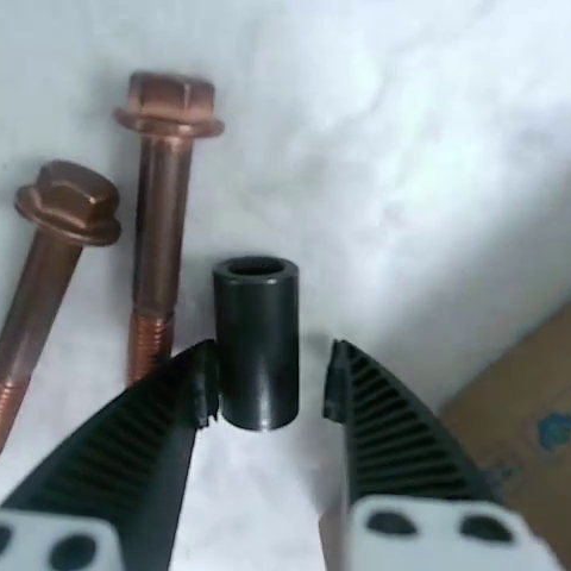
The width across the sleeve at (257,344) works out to 18 millimetres.
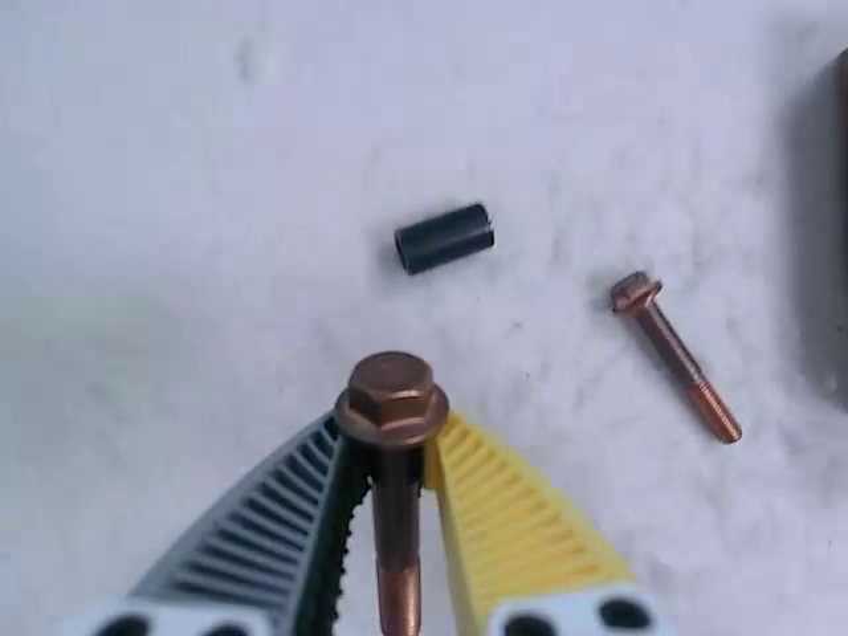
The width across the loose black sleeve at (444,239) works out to 17 millimetres.
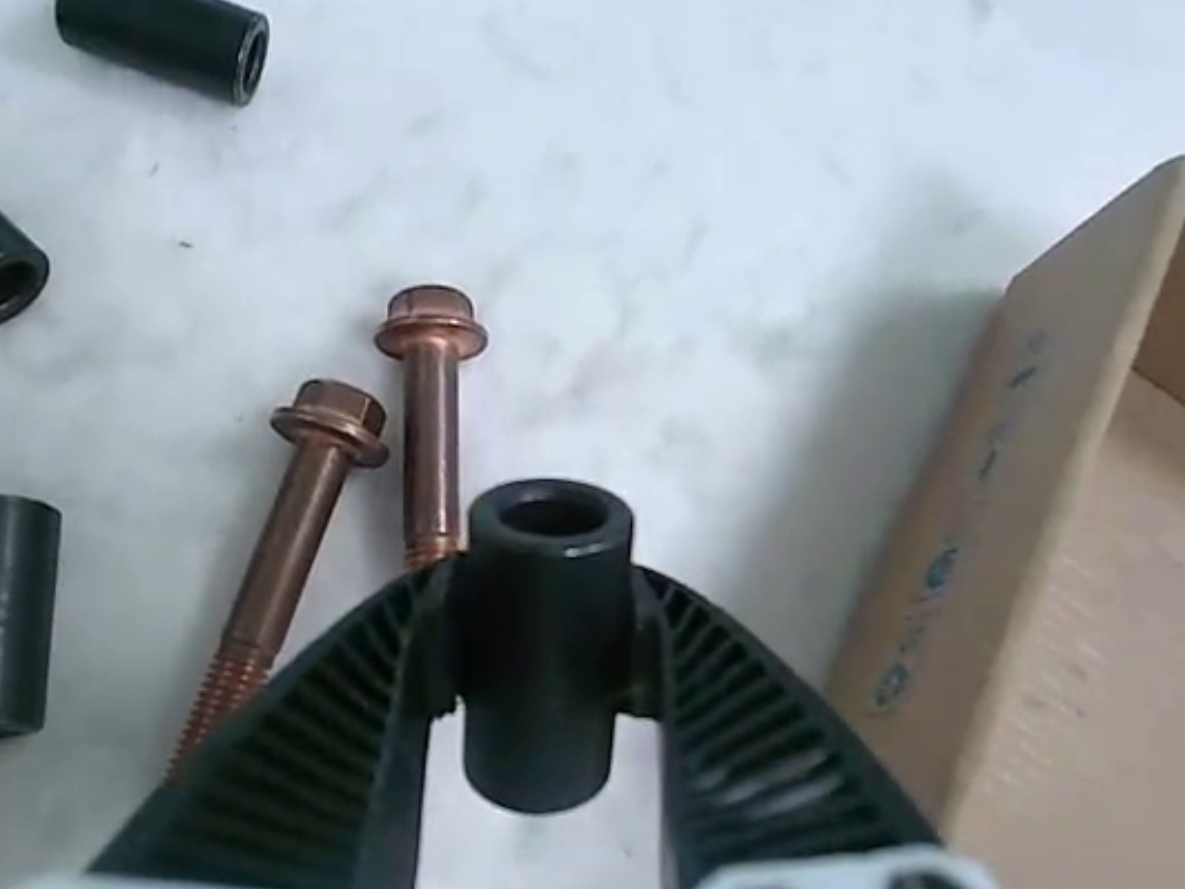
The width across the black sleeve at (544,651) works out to 23 millimetres.
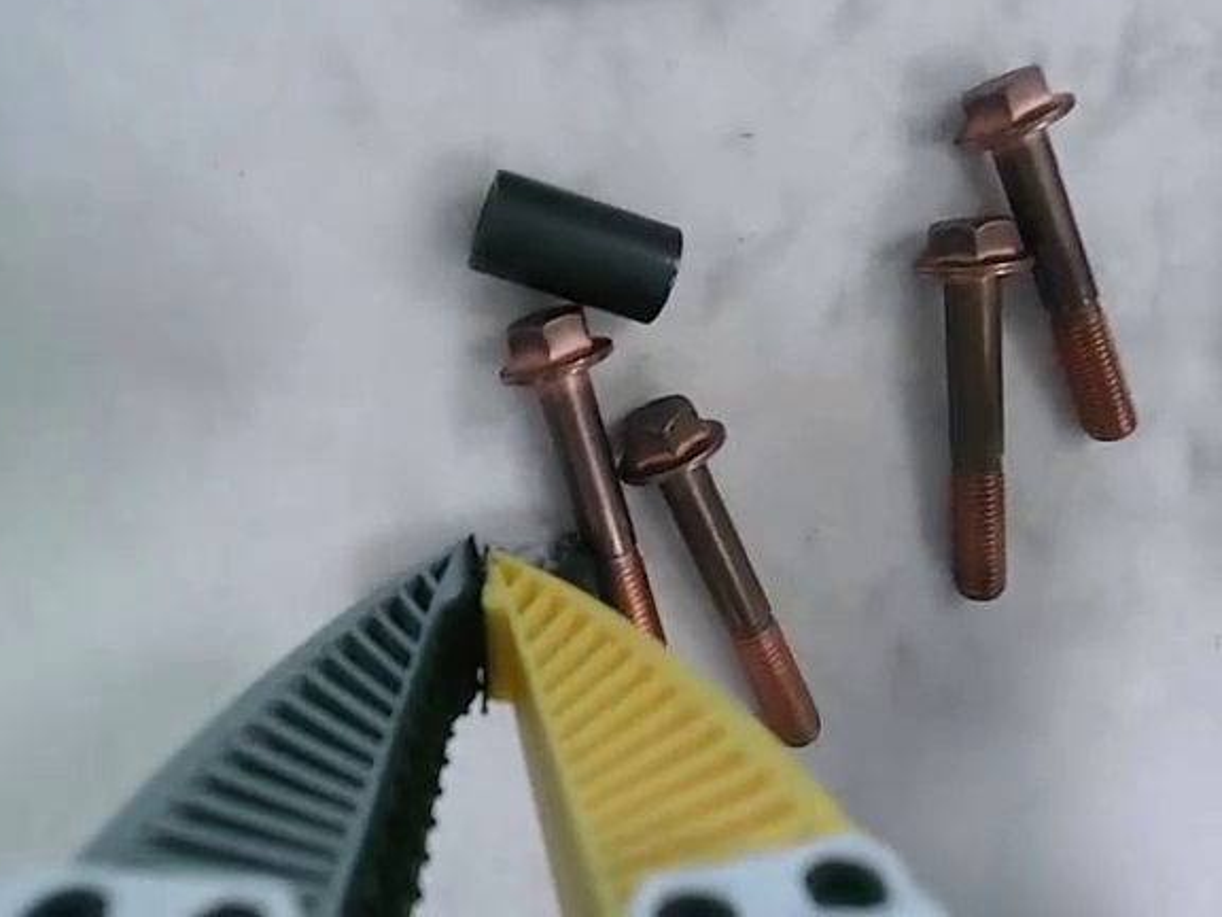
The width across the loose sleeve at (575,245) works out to 18 millimetres.
